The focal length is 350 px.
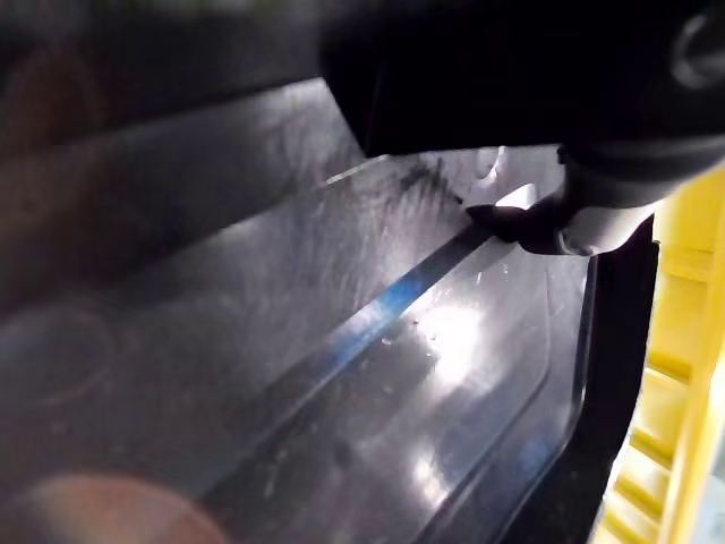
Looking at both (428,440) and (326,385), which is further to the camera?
(428,440)

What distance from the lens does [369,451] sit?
3.44 inches

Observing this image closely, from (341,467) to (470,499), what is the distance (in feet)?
0.223

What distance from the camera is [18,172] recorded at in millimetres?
41

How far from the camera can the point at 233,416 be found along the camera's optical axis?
64mm

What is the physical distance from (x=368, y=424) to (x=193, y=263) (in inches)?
2.10

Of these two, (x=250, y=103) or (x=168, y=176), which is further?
(x=168, y=176)

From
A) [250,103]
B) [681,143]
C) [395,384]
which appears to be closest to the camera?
[681,143]

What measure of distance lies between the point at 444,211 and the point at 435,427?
0.202ft

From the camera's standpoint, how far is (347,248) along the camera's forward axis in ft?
0.238

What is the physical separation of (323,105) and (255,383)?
0.051 meters

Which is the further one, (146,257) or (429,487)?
(429,487)

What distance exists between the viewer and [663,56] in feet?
0.116

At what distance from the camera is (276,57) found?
0.179ft

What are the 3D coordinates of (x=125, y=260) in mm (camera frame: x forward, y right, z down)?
(71, -49, -7)

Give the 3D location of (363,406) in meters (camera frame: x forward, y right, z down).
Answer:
(0.083, -0.002, 0.027)

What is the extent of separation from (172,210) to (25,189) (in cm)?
5.3

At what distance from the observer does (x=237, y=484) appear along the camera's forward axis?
0.067 meters

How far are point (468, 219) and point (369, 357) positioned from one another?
0.067 meters

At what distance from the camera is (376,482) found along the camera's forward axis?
92 mm

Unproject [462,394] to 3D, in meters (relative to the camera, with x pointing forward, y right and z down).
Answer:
(0.108, 0.028, 0.031)

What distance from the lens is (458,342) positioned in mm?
103

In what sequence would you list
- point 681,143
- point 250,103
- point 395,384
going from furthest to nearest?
point 395,384
point 250,103
point 681,143
